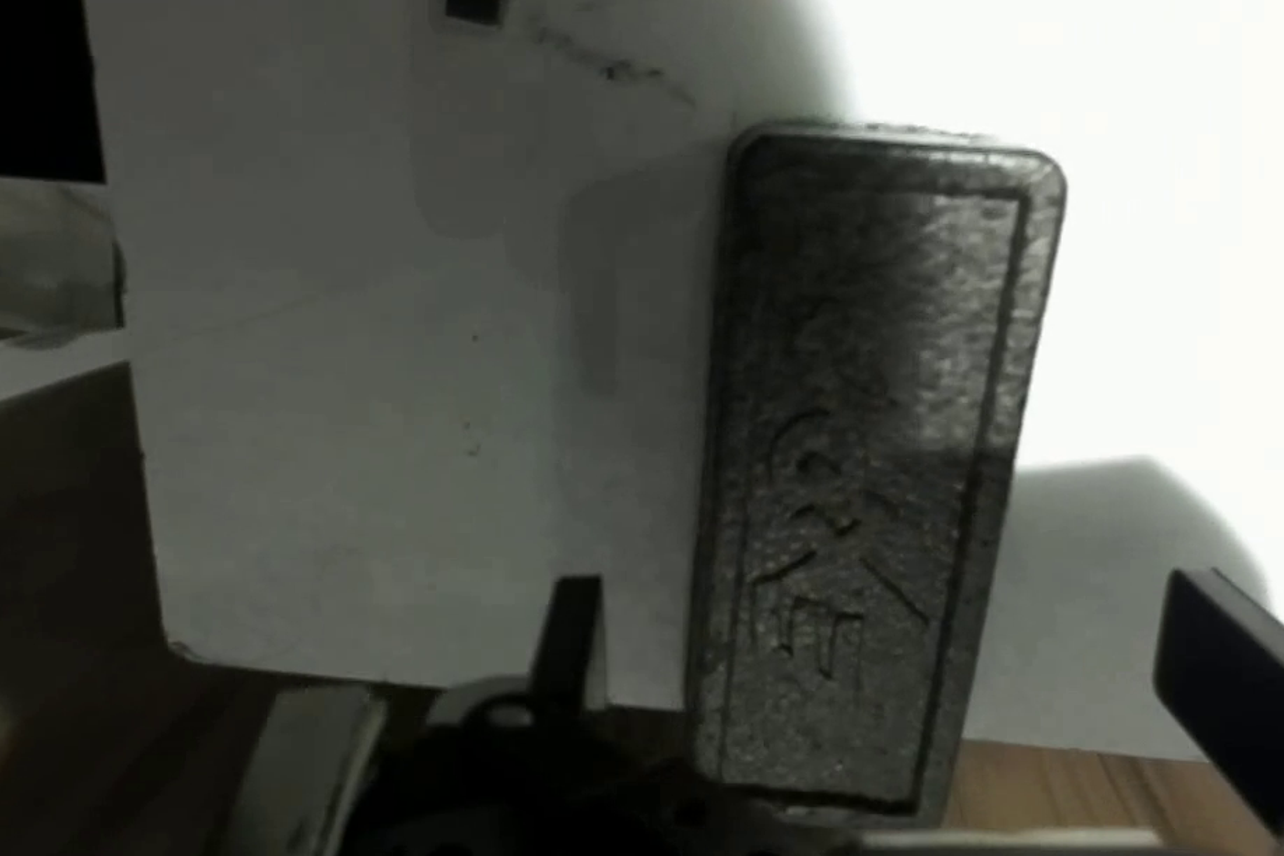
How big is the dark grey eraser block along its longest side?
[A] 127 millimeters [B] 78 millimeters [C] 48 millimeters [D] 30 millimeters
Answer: A
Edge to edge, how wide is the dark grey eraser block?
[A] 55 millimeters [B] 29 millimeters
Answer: A
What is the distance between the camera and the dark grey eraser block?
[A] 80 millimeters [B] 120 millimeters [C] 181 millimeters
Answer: C
